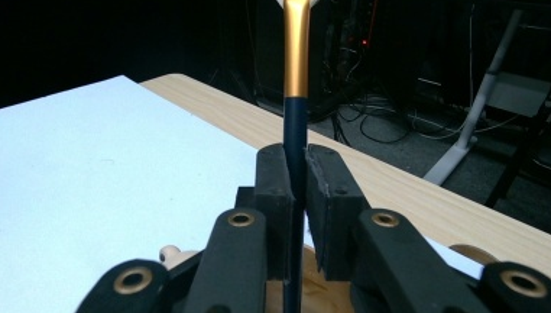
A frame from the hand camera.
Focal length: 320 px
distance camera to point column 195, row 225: 0.264 m.
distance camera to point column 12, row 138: 0.365 m.
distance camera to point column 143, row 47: 1.292 m.
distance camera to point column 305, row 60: 0.087 m.
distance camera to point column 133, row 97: 0.456 m.
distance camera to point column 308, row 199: 0.089 m.
